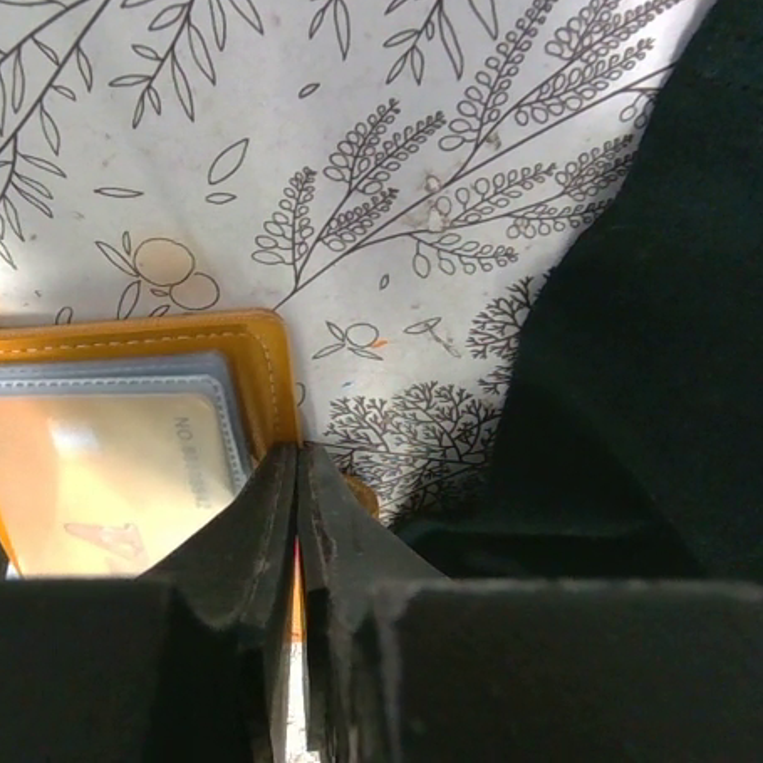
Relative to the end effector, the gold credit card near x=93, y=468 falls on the left.
